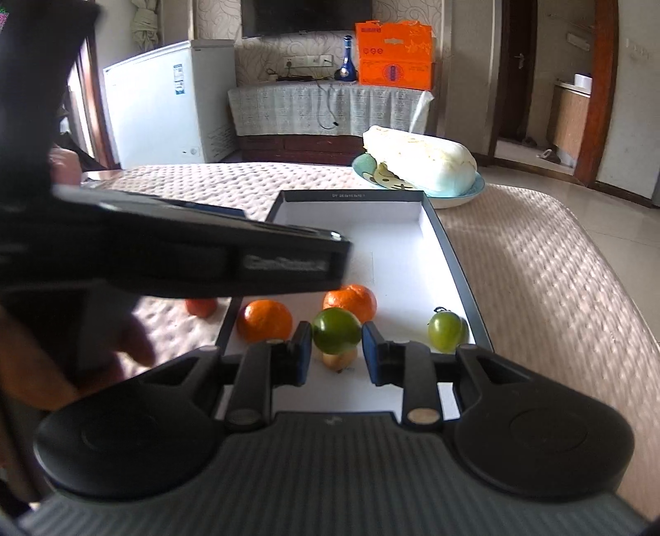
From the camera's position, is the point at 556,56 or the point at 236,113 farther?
the point at 556,56

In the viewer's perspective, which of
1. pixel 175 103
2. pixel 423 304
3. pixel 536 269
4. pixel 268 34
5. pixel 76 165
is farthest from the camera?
pixel 268 34

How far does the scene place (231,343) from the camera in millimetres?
197

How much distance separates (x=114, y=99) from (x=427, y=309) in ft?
7.783

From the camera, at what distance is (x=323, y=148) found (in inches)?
70.35

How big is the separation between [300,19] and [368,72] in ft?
2.343

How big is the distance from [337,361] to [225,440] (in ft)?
0.507

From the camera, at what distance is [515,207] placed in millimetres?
423

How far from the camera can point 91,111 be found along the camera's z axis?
1.611 m

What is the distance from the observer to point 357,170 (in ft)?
1.475

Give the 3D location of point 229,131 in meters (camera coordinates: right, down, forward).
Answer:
(-0.744, -0.861, 1.961)

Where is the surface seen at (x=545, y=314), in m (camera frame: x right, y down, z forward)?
(0.205, 0.060, 0.242)

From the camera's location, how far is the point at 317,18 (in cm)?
159.3

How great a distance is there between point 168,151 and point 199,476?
214.7 cm

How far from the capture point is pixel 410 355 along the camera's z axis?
0.287 ft

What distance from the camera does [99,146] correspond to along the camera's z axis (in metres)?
1.773

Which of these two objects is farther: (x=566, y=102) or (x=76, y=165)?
(x=566, y=102)
